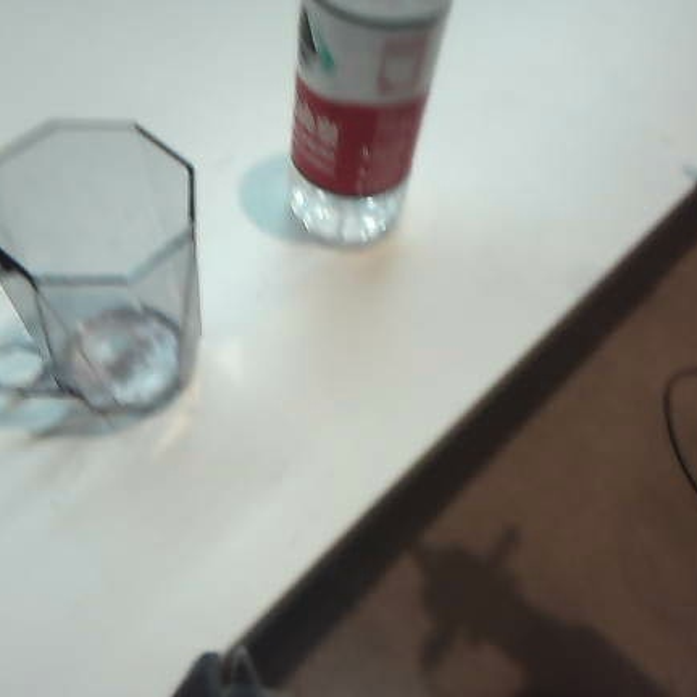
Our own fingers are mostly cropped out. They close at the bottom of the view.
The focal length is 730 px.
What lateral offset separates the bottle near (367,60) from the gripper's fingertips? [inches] 1.4 to the right
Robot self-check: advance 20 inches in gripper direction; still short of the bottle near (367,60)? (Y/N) N
